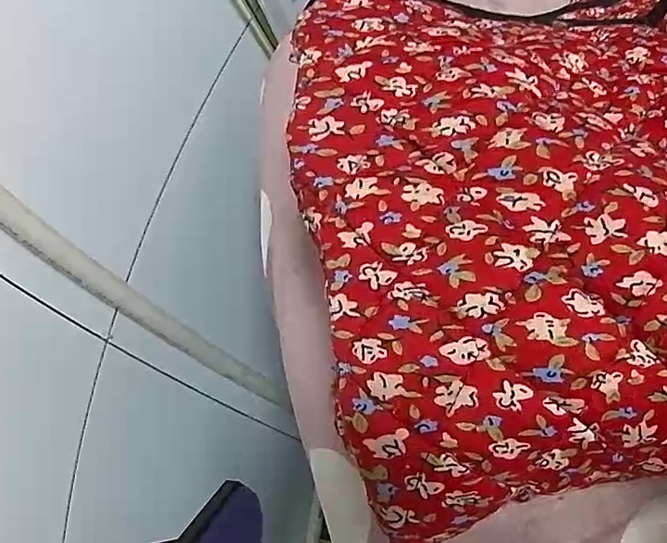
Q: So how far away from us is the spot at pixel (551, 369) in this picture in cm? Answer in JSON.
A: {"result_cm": 18.0}
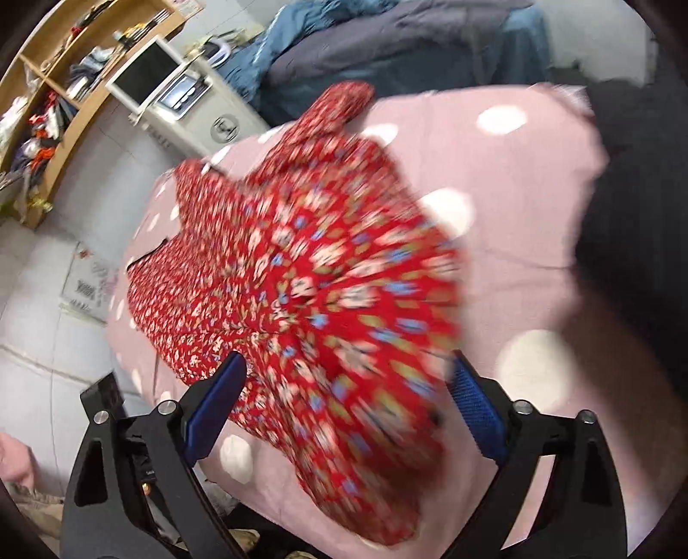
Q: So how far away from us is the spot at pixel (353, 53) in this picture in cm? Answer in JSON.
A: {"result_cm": 62.6}
